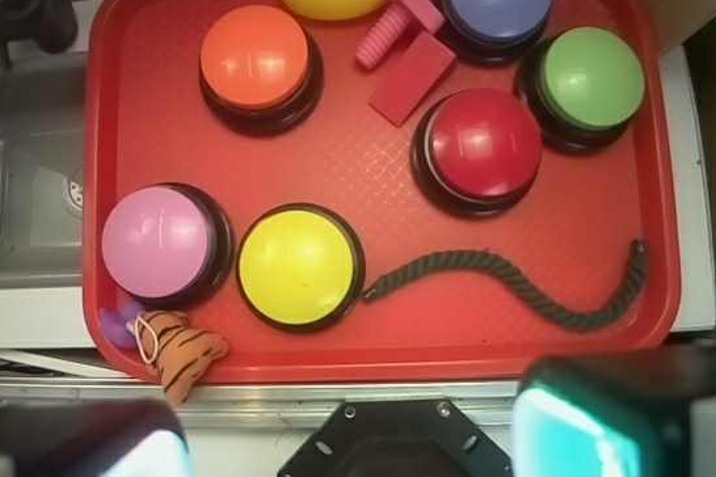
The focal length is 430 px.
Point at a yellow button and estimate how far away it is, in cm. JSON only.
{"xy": [300, 266], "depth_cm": 26.4}
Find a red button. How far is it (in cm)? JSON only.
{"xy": [484, 143], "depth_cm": 27.1}
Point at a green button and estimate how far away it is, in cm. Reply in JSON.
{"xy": [593, 80], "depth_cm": 27.4}
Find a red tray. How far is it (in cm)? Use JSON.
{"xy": [350, 163], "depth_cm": 30.3}
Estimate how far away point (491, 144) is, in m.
0.271
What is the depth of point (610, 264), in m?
0.306
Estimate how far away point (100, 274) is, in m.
0.289
